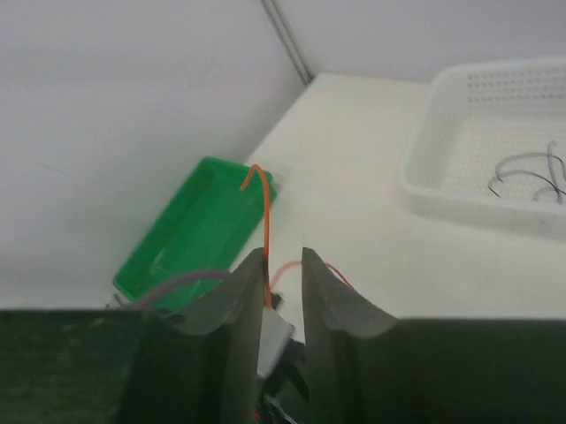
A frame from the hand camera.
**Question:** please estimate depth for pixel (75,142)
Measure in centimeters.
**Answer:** About 66.3 cm

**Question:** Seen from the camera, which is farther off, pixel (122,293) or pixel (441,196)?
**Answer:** Pixel (122,293)

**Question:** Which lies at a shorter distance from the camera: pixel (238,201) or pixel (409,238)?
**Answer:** Pixel (409,238)

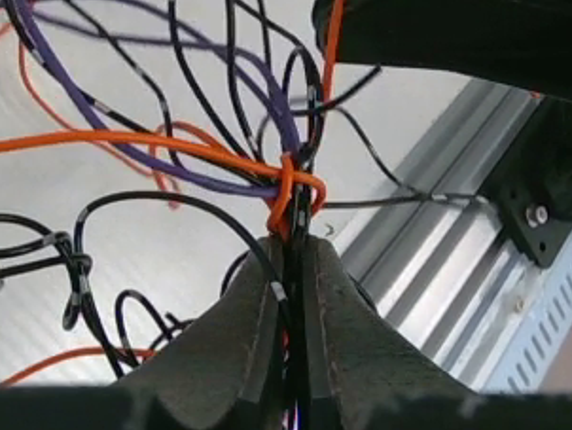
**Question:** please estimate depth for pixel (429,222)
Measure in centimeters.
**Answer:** About 40.0 cm

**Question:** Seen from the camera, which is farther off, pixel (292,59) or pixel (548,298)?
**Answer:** Pixel (548,298)

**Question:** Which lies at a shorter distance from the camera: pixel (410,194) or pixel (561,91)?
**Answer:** Pixel (561,91)

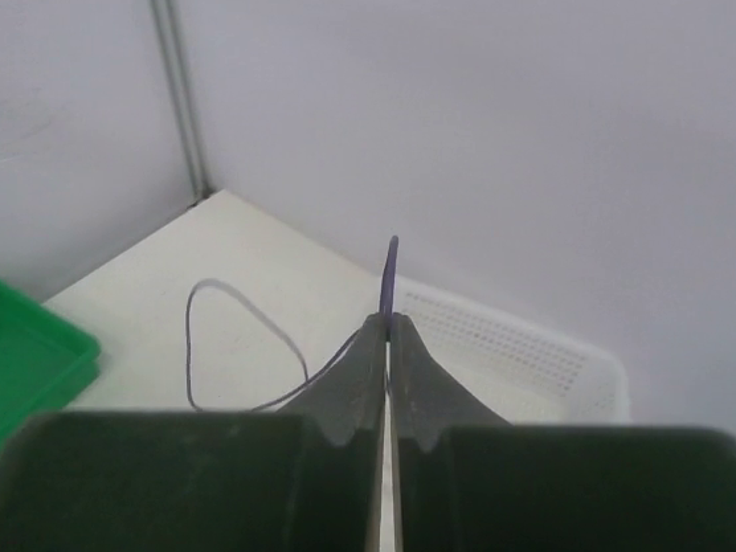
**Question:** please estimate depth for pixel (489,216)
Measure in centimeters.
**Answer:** About 61.2 cm

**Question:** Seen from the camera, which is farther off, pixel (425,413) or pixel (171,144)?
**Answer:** Pixel (171,144)

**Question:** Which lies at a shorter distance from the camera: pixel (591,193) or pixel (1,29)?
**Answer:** Pixel (591,193)

